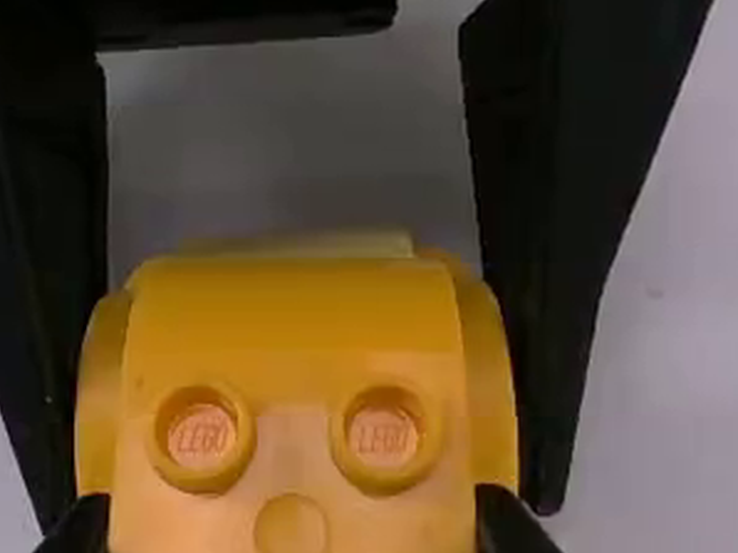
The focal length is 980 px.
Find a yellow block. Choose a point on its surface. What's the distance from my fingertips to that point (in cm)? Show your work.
Where the fingertips would meet: at (307, 546), depth ≈ 9.5 cm
Yellow block: at (293, 412), depth ≈ 8.8 cm
Ahead = object depth − fingertip depth = 8.8 − 9.5 = -0.7 cm
Right of the fingertips ≈ -0.1 cm
Down from the fingertips ≈ -1.5 cm
Total distance = √(ahead² + right² + down²) = √((-0.7)² + (-0.1)² + (-1.5)²) = 1.7 cm
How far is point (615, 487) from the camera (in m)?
0.144
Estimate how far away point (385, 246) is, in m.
0.119
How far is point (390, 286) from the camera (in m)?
0.098
